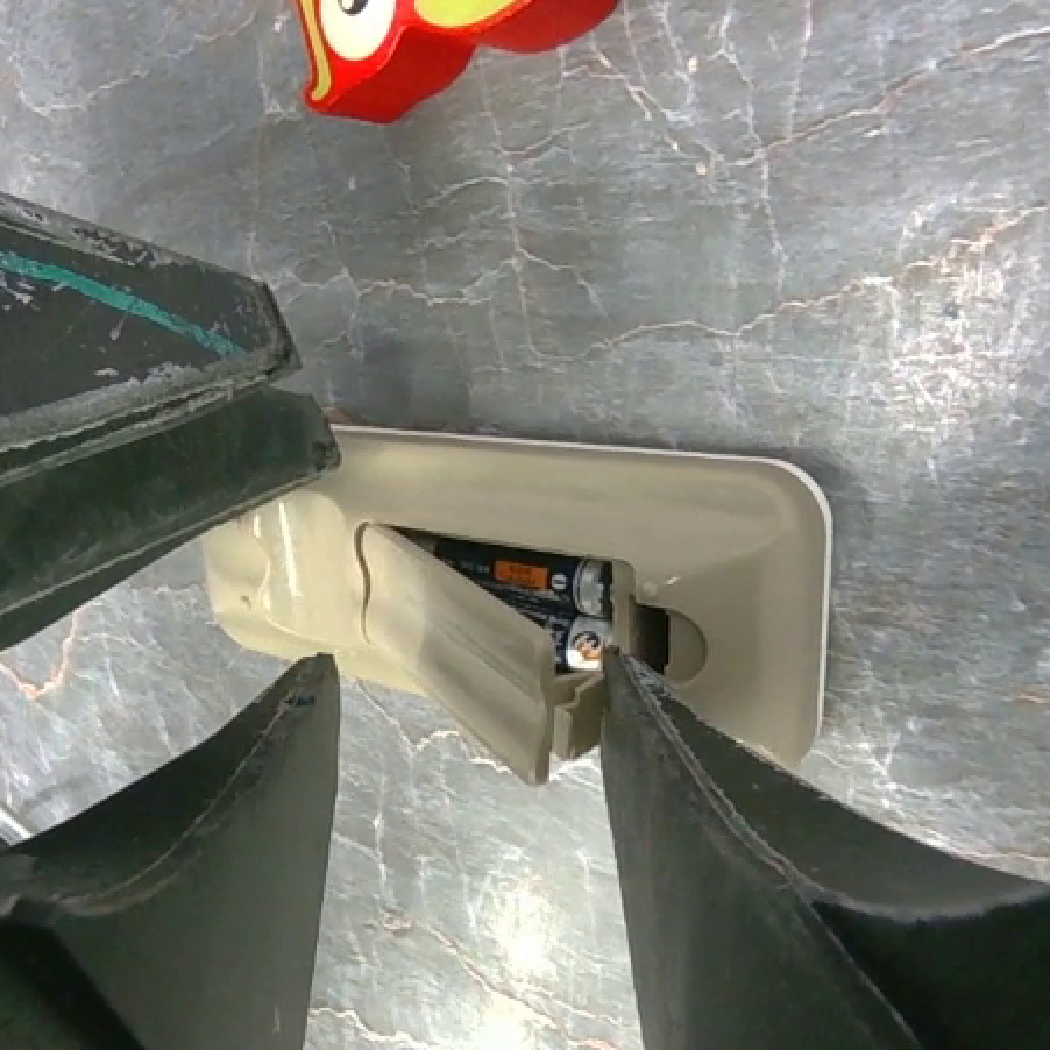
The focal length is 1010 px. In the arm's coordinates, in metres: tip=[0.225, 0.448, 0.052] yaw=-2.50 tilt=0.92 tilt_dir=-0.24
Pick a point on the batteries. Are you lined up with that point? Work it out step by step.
Batteries: pixel (534, 590)
Where the gripper would land if lowered straight down: (485, 671)
Gap right in the image ≈ 0.000 m
Gap up in the image ≈ 0.010 m
Image right, in the arm's axes = (cos(yaw), sin(yaw)) = (cos(-2.50), sin(-2.50)) = (-0.801, -0.598)
Image up, in the arm's axes = (-sin(yaw), cos(yaw)) = (0.598, -0.801)
Move = gap right * image right + gap up * image up = 0.000 * (-0.801, -0.598) + 0.010 * (0.598, -0.801) = (0.006, -0.008) m
Goal = tip + move = (0.225, 0.448) + (0.006, -0.008) = (0.231, 0.440) m
Distance to move = sqrt(0.006^2 + (-0.008)^2) = 0.010 m
Lined up (within 0.02 m)? 0.010 < 0.02, so yes
